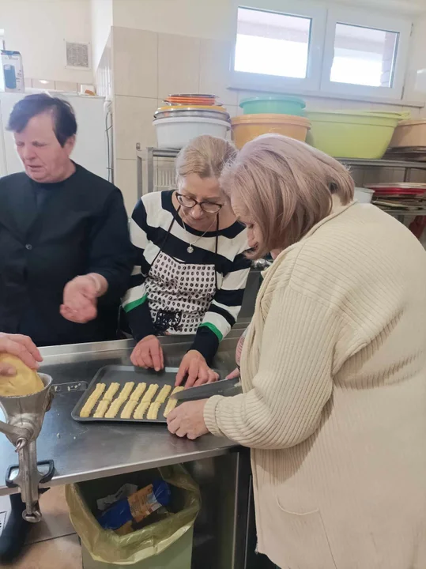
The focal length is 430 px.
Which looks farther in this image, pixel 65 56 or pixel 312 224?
pixel 65 56

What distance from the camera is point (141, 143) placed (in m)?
2.24

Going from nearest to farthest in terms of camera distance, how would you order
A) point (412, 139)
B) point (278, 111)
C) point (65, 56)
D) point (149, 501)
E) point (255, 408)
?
1. point (255, 408)
2. point (149, 501)
3. point (278, 111)
4. point (412, 139)
5. point (65, 56)

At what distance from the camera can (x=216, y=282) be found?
1.26m

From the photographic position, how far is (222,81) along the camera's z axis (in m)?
2.29

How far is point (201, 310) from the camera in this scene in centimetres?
129

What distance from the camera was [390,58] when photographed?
8.84 feet

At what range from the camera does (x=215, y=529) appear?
3.71 feet

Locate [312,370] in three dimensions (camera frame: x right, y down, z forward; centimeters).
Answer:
(15, 13, 65)

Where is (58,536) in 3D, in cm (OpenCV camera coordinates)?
(-54, 88, 150)

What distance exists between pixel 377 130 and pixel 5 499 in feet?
7.49

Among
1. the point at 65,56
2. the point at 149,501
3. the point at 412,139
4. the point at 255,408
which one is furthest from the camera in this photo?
the point at 65,56

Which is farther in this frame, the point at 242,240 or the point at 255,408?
the point at 242,240

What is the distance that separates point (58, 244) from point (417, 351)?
2.97 feet

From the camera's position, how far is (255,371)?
78cm

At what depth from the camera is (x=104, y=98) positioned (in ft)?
7.98

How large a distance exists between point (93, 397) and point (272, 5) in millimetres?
2326

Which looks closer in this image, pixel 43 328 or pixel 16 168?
pixel 43 328

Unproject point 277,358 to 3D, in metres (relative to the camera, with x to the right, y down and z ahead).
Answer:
(0.10, 0.11, 0.66)

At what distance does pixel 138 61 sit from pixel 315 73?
3.44 ft

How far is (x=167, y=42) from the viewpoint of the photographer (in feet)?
7.04

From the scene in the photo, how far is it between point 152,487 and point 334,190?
900 mm

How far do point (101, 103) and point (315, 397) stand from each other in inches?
88.1
